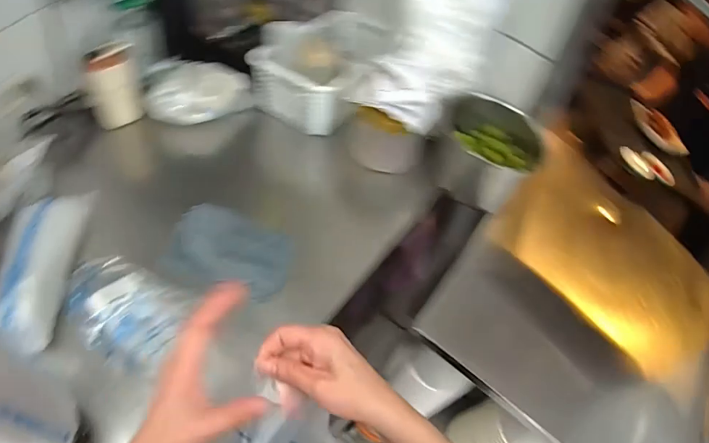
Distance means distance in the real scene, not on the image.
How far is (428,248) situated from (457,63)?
41.1 cm

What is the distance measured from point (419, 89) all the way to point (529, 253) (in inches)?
12.09

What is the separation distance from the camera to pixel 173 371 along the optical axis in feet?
0.965

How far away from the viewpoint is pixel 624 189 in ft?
2.867

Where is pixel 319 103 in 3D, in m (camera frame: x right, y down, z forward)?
(-0.054, -0.200, 0.737)

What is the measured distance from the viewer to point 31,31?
58.8cm

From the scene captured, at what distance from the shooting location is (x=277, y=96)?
2.485ft

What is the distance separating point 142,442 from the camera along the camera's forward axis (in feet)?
0.911

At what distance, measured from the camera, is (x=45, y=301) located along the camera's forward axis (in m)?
0.460

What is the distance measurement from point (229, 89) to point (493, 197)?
1.611ft

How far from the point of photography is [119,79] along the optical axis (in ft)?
2.262

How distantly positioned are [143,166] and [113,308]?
41.6cm

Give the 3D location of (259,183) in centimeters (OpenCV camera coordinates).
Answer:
(-18.0, -7.4, 84.3)

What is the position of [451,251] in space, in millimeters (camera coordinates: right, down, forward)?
(227, 65, 1026)

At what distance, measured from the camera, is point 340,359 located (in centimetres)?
32.8

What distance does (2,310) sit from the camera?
0.401 metres
